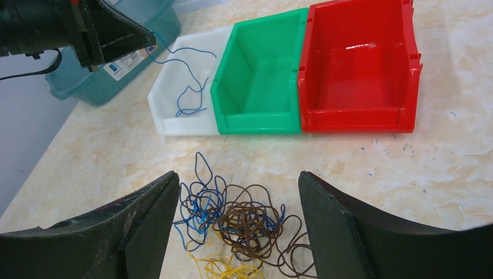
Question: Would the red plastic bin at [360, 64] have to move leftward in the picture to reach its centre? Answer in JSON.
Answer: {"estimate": "yes"}

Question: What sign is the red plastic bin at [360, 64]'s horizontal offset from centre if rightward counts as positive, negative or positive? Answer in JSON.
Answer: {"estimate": "positive"}

